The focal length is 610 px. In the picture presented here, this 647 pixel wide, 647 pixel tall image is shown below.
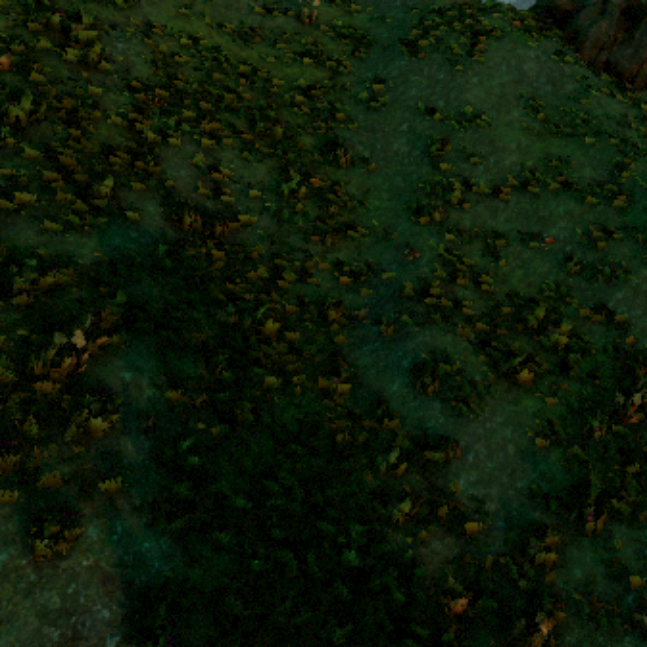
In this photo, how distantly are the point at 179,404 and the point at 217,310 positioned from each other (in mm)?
2029

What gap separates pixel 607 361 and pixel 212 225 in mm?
7969

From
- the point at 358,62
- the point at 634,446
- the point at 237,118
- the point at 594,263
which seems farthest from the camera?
the point at 358,62

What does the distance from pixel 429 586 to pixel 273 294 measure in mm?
5457

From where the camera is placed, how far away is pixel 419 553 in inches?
340

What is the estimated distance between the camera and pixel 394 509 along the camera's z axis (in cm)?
866

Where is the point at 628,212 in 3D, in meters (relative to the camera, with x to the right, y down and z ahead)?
(6.89, -2.52, 13.26)

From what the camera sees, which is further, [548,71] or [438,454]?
[548,71]

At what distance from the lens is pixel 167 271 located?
1037 centimetres

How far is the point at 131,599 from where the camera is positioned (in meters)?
6.99

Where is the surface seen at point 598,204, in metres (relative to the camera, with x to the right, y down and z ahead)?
(6.20, -2.70, 13.28)

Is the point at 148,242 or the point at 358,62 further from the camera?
the point at 358,62

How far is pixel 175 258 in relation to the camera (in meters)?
10.6

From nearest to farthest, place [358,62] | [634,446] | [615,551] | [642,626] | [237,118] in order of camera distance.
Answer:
[642,626], [615,551], [634,446], [237,118], [358,62]

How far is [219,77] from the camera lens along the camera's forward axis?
1392cm

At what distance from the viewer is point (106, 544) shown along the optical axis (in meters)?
7.06

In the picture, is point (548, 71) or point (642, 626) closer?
point (642, 626)

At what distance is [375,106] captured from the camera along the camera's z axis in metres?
14.3

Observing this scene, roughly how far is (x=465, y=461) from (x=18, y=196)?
8.04 m

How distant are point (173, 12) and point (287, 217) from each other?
252 inches

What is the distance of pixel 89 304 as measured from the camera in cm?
896

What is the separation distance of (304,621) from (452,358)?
5.10m

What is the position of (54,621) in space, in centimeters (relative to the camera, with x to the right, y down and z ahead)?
(-260, 288, 644)
